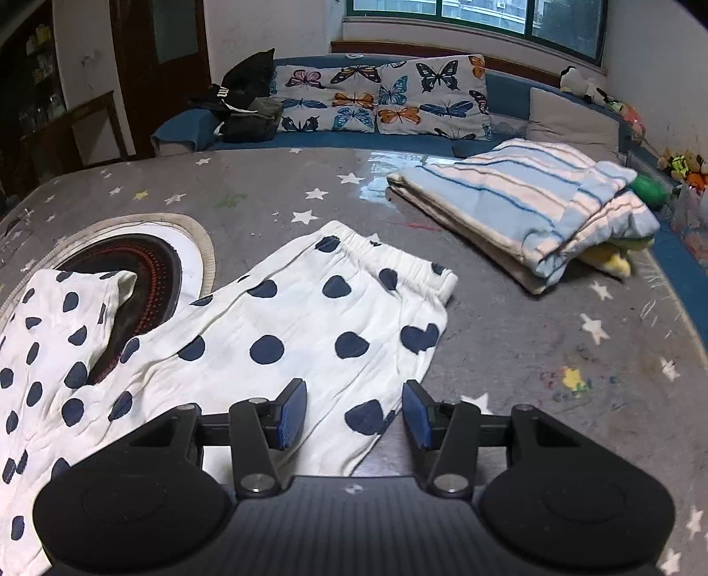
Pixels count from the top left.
Is the elasticated cuff @ (x=398, y=261) nearer the camera than pixel (x=473, y=61), or is it the reverse?
=> The elasticated cuff @ (x=398, y=261)
Is the round black-and-white mat @ (x=146, y=274) nearer the camera than the grey star-print tabletop @ (x=553, y=354), or is it the reverse?
=> The grey star-print tabletop
Is pixel (x=419, y=335) nearer the camera than pixel (x=346, y=520), or is it the reverse?
=> Pixel (x=346, y=520)
